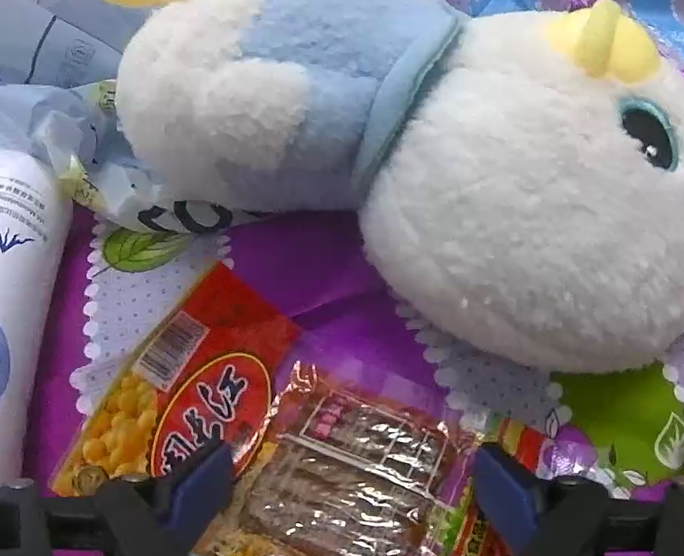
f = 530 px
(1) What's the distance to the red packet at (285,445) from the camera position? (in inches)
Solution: It's 6.1 inches away.
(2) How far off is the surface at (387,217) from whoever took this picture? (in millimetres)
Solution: The surface at (387,217) sits about 144 millimetres away.
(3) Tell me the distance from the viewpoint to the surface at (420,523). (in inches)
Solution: 5.5 inches or so.
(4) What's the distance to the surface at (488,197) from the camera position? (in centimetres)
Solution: I'd say 12.5 centimetres.
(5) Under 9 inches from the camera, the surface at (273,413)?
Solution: yes
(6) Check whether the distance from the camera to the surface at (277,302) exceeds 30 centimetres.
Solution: no
